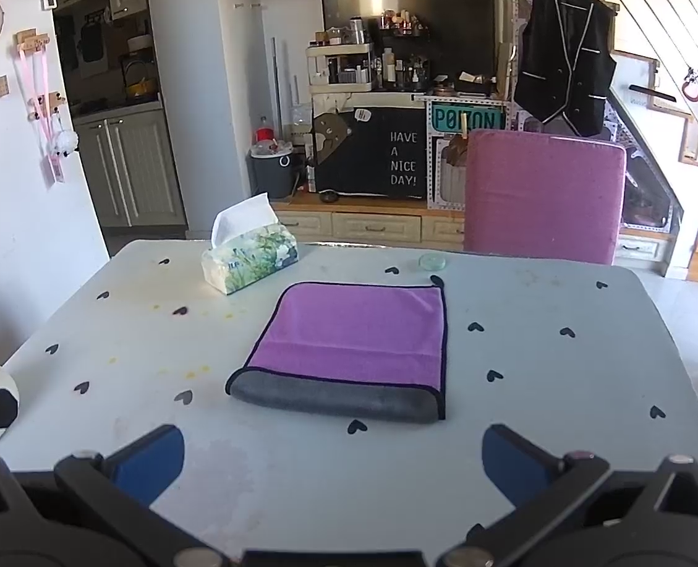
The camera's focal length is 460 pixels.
Input: How far off is the spot at (318,366) from whoever took this picture?
a. 30.6 cm
b. 65.3 cm
Output: b.
Input: Depth check: is the spot at (387,242) in front of the spot at (569,83) from the camera's point of view?
a. Yes
b. No
Output: b.
Input: Let me know the depth of the spot at (350,443).
a. 7.8 cm
b. 53.6 cm
c. 14.9 cm
d. 28.2 cm
Output: b.
